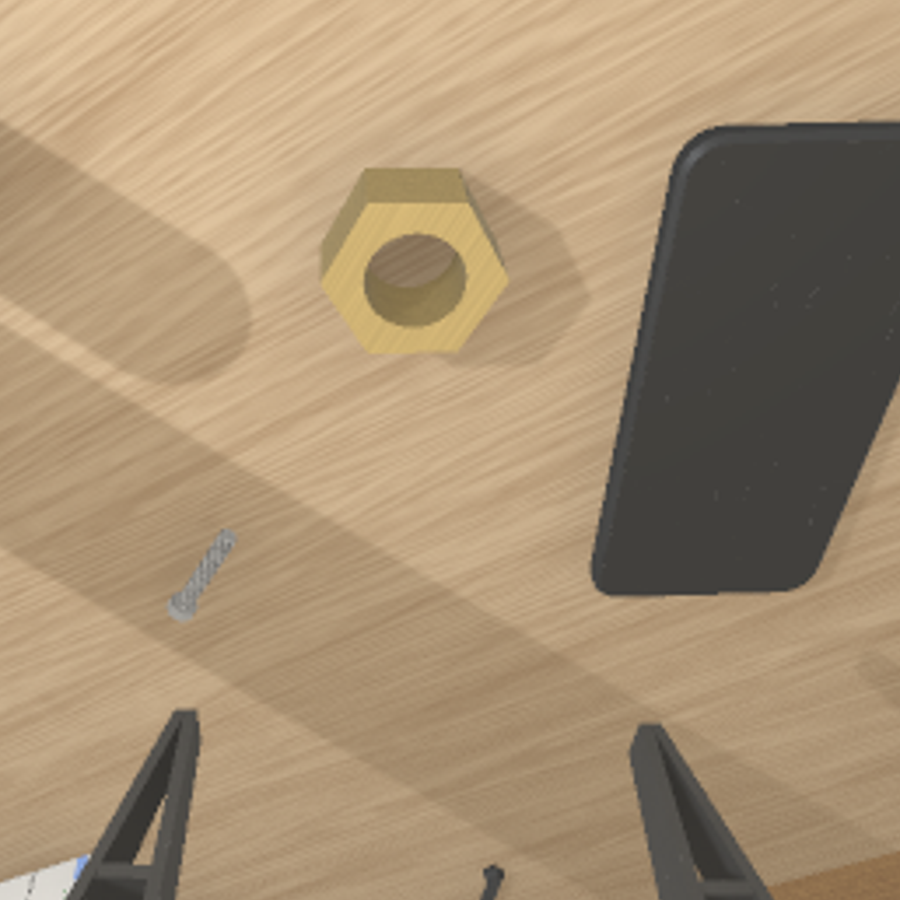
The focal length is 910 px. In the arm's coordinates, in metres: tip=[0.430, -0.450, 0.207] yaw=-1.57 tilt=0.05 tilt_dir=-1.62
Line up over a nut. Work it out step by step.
Nut: pixel (421, 306)
Spot straight below the gripper: (381, 324)
Error right in the image ≈ 0.011 m
Error up in the image ≈ 0.000 m
Image right, in the arm's axes = (cos(yaw), sin(yaw)) = (cos(-1.57), sin(-1.57)) = (0.001, -1.000)
Image up, in the arm's axes = (-sin(yaw), cos(yaw)) = (1.000, 0.001)
Move = error right × image right + error up × image up = 0.011 × (0.001, -1.000) + 0.000 × (1.000, 0.001) = (0.000, -0.011) m
Target = tip + move = (0.430, -0.450) + (0.000, -0.011) = (0.430, -0.461) m
Length of the move = √(0.000² + (-0.011)²) = 0.011 m
Lined up before moving (within 0.02 m)? 0.011 < 0.02, so yes
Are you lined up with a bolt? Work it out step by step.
Bolt: pixel (201, 576)
Spot straight below the gripper: (381, 324)
Error right in the image ≈ -0.052 m
Error up in the image ≈ -0.100 m
Image right, in the arm's axes = (cos(yaw), sin(yaw)) = (cos(-1.57), sin(-1.57)) = (0.001, -1.000)
Image up, in the arm's axes = (-sin(yaw), cos(yaw)) = (1.000, 0.001)
Move = error right × image right + error up × image up = -0.052 × (0.001, -1.000) + (-0.100) × (1.000, 0.001) = (-0.100, 0.052) m
Target = tip + move = (0.430, -0.450) + (-0.100, 0.052) = (0.330, -0.398) m
Length of the move = √((-0.100)² + 0.052²) = 0.113 m
Lined up (within 0.02 m)? 0.113 ≥ 0.02, so no
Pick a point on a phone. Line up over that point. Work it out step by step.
Phone: pixel (775, 344)
Spot straight below the gripper: (381, 324)
Error right in the image ≈ 0.106 m
Error up in the image ≈ -0.011 m
Image right, in the arm's axes = (cos(yaw), sin(yaw)) = (cos(-1.57), sin(-1.57)) = (0.001, -1.000)
Image up, in the arm's axes = (-sin(yaw), cos(yaw)) = (1.000, 0.001)
Move = error right × image right + error up × image up = 0.106 × (0.001, -1.000) + (-0.011) × (1.000, 0.001) = (-0.011, -0.106) m
Target = tip + move = (0.430, -0.450) + (-0.011, -0.106) = (0.419, -0.556) m
Length of the move = √((-0.011)² + (-0.106)²) = 0.107 m
Lined up before moving (within 0.02 m)? 0.107 ≥ 0.02, so no
